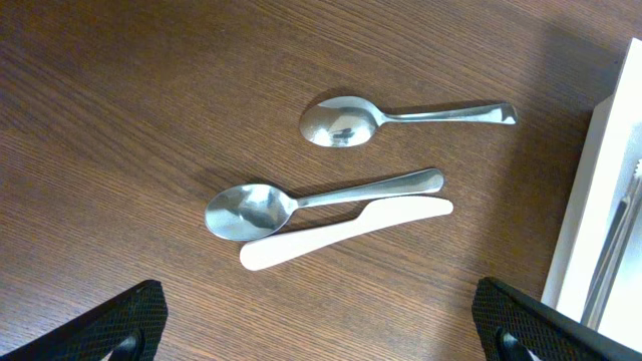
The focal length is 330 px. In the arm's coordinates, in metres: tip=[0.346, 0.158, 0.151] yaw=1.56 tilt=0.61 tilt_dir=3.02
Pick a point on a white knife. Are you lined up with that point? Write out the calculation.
White knife: pixel (273, 250)
Where the gripper would land if lowered straight down: (304, 255)
Gap right in the image ≈ -0.024 m
Gap up in the image ≈ 0.004 m
Image right, in the arm's axes = (cos(yaw), sin(yaw)) = (cos(1.56), sin(1.56)) = (0.011, 1.000)
Image up, in the arm's axes = (-sin(yaw), cos(yaw)) = (-1.000, 0.011)
Move = gap right · image right + gap up · image up = -0.024 · (0.011, 1.000) + 0.004 · (-1.000, 0.011) = (-0.004, -0.024) m
New position = tip + move = (0.346, 0.158) + (-0.004, -0.024) = (0.342, 0.134) m
Length of the move = √((-0.004)² + (-0.024)²) = 0.024 m
Lined up (within 0.02 m)? 0.024 ≥ 0.02, so no
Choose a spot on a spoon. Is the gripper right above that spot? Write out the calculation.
Spoon: pixel (339, 124)
Where the gripper would land if lowered straight down: (304, 255)
Gap right in the image ≈ 0.026 m
Gap up in the image ≈ 0.104 m
Image right, in the arm's axes = (cos(yaw), sin(yaw)) = (cos(1.56), sin(1.56)) = (0.011, 1.000)
Image up, in the arm's axes = (-sin(yaw), cos(yaw)) = (-1.000, 0.011)
Move = gap right · image right + gap up · image up = 0.026 · (0.011, 1.000) + 0.104 · (-1.000, 0.011) = (-0.104, 0.027) m
New position = tip + move = (0.346, 0.158) + (-0.104, 0.027) = (0.242, 0.185) m
Length of the move = √((-0.104)² + 0.027²) = 0.107 m
Lined up (within 0.02 m)? 0.107 ≥ 0.02, so no
